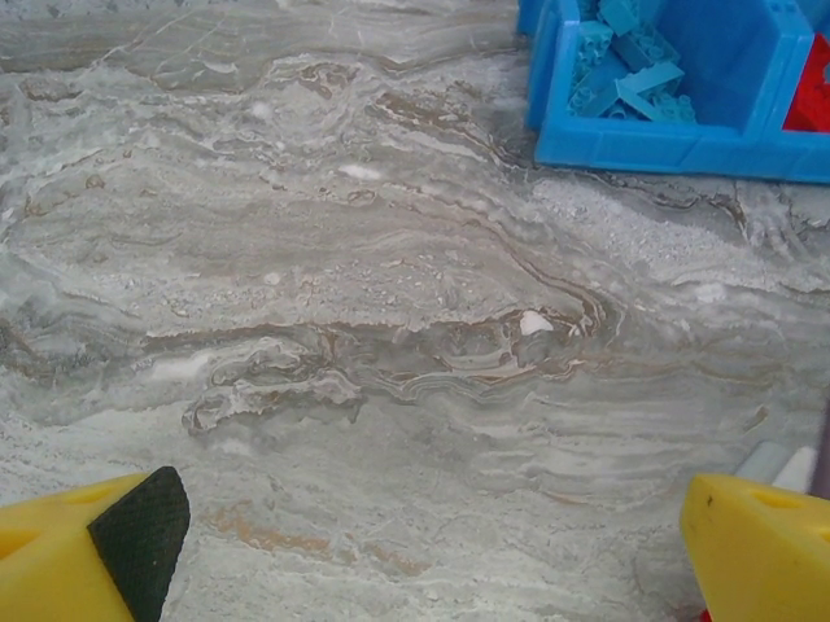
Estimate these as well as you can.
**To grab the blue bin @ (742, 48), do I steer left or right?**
Right.

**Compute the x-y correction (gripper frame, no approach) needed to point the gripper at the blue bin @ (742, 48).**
Right 0.226 metres, up 0.087 metres.

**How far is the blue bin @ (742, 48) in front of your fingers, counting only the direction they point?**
About 0.343 metres.

